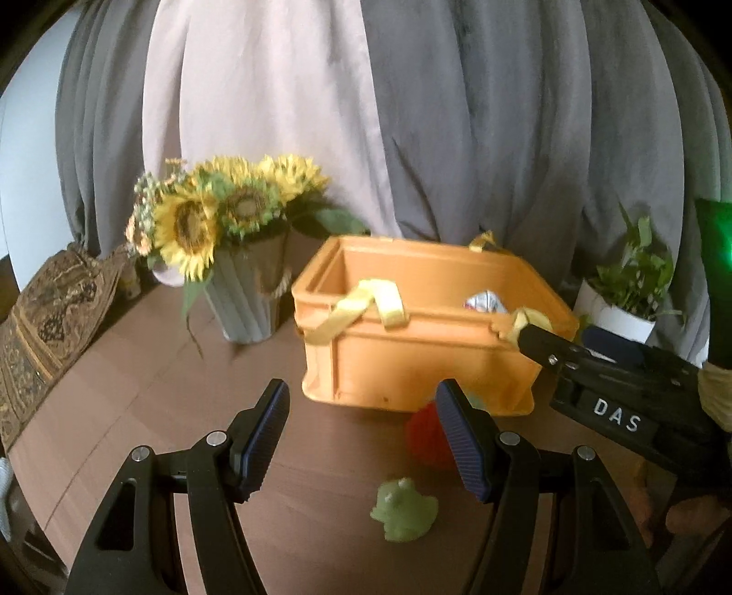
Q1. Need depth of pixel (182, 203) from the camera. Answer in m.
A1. 0.228 metres

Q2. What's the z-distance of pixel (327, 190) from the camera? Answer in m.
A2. 0.411 metres

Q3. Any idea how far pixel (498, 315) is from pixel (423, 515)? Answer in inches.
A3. 7.3 inches

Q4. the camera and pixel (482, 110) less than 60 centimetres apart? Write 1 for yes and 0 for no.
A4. 1

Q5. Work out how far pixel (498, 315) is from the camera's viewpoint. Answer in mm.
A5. 230 millimetres

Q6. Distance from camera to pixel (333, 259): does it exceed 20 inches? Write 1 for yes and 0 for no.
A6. 0

